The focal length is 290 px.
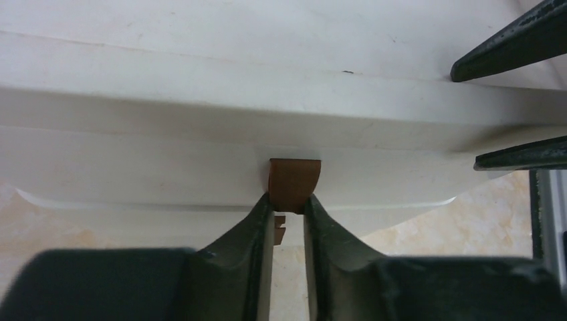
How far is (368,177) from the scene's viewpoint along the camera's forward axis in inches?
5.29

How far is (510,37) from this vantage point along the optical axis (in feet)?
0.296

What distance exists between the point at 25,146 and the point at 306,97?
0.311 feet

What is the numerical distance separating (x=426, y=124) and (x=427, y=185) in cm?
6.8

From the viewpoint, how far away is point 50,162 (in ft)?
0.349

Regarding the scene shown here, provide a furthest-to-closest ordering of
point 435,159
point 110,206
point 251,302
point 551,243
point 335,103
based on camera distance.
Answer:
point 551,243, point 110,206, point 435,159, point 335,103, point 251,302

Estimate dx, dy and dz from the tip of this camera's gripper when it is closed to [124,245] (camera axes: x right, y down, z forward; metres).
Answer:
(-0.151, 0.059, 0.115)

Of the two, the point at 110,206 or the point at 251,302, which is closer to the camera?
the point at 251,302

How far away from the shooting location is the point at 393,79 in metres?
0.095

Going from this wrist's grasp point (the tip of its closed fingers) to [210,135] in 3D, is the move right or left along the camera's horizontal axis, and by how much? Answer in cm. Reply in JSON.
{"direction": "left", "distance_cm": 2.5}

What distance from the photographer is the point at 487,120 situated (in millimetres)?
95

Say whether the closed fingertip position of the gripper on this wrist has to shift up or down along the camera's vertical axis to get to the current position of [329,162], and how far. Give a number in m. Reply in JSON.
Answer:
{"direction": "up", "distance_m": 0.018}

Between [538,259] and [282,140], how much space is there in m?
0.449

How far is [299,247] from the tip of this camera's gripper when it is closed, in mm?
179

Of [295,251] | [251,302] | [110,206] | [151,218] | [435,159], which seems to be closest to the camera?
[251,302]

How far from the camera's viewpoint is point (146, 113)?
8.2cm

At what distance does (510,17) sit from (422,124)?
0.316ft

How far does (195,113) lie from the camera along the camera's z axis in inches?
3.28

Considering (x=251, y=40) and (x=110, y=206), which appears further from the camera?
(x=110, y=206)

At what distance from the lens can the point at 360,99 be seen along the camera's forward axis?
0.090m

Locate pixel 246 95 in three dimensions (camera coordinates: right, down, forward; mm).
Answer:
(-12, -19, 83)

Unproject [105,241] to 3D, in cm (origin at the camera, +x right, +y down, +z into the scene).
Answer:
(-17.7, 7.8, 27.6)

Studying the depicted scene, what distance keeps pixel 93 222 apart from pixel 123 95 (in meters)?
0.141

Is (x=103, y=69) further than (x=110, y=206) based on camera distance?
No

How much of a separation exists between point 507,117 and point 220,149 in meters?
0.099

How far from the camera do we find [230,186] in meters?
0.137

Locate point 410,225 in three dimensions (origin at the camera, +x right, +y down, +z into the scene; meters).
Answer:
(0.149, 0.079, 0.351)
